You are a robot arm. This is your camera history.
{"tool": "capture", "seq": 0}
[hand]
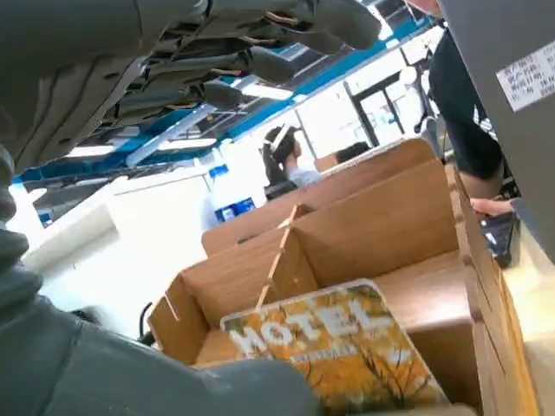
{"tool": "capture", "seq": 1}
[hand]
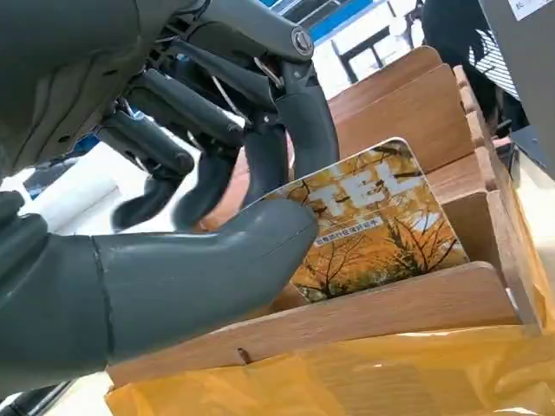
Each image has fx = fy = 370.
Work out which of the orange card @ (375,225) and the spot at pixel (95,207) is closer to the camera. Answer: orange card @ (375,225)
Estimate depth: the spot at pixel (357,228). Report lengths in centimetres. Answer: 12.8
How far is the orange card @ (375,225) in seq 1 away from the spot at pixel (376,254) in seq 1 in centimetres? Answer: 1.3
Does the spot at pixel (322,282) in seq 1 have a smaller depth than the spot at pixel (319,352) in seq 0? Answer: no
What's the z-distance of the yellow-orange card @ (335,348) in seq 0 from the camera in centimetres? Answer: 12.2
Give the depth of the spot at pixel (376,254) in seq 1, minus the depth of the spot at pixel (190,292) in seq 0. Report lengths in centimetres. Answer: -15.1
